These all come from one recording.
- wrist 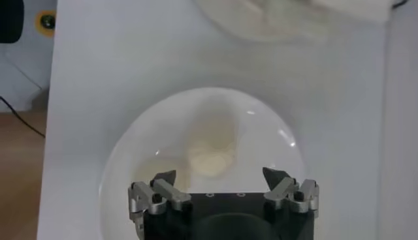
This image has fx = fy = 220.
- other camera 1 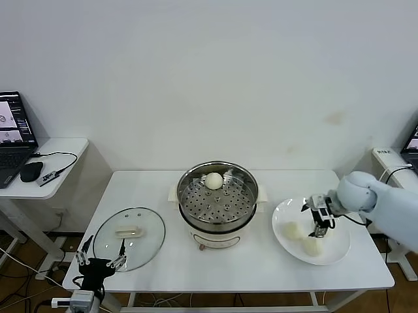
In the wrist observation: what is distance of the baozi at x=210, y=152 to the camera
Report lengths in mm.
332 millimeters

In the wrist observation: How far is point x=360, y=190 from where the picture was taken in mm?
425 millimeters

